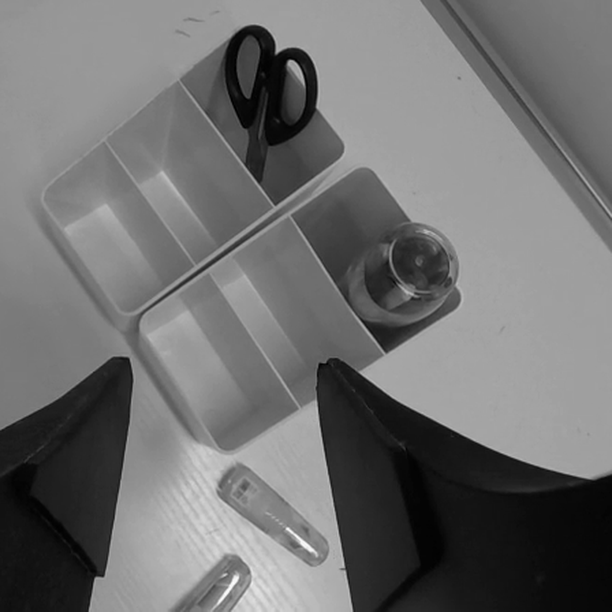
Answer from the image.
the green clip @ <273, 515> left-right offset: Right by 3.0 cm
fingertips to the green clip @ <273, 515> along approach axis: 3.9 cm
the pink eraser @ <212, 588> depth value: 34.2 cm
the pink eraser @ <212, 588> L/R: Left
